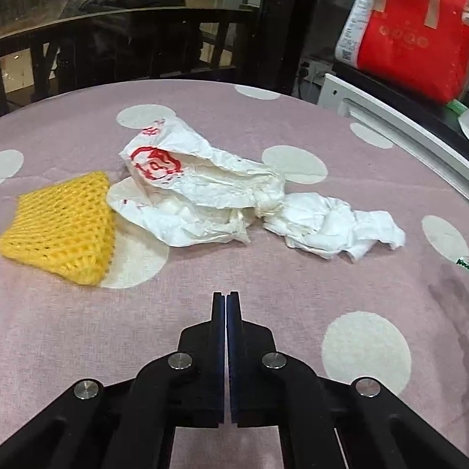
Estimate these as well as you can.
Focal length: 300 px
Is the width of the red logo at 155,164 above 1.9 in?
no
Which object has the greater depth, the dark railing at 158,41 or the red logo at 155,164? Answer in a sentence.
That would be the dark railing.
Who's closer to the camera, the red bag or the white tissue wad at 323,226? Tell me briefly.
the white tissue wad
